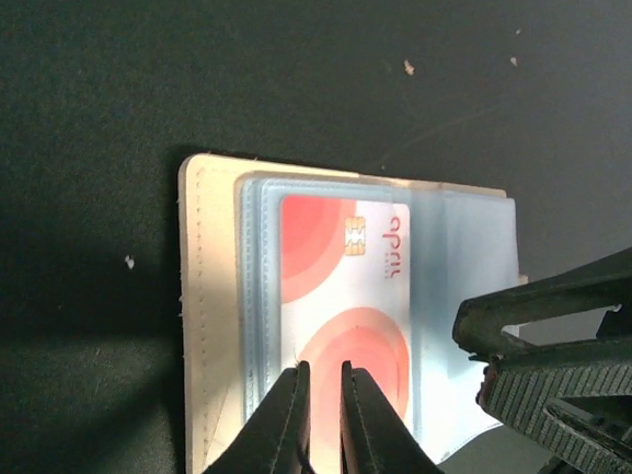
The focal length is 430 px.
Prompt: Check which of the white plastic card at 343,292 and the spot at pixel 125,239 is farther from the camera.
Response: white plastic card at 343,292

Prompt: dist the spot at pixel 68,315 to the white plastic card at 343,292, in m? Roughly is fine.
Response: 0.07

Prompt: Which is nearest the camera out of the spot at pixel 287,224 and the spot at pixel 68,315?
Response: spot at pixel 68,315

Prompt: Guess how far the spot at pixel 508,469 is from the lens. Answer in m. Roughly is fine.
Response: 0.21

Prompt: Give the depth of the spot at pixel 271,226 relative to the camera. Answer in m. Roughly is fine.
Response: 0.11

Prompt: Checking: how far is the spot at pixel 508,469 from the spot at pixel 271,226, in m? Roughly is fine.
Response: 0.19

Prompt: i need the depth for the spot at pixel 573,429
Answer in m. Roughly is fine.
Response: 0.11

